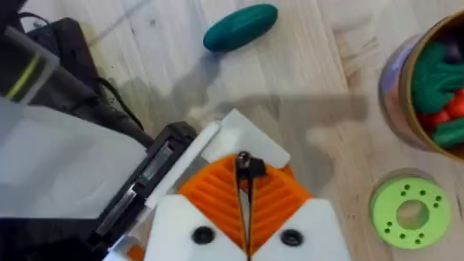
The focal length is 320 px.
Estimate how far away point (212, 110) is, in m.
0.392
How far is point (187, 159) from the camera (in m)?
0.204
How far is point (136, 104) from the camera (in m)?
0.399
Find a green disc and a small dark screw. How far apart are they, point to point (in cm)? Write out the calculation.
Green disc: pixel (400, 190), depth ≈ 36.8 cm
Small dark screw: pixel (290, 237), depth ≈ 13.8 cm
Gap across the image ≈ 16.3 cm
Depth gap = 36.8 - 13.8 = 23.0 cm
Straight-line distance = sqrt(gap across the image^2 + depth gap^2) = sqrt(16.3^2 + 23.0^2) = 28.2 cm
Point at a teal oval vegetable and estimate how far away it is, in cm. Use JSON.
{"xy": [250, 22], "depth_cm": 34.6}
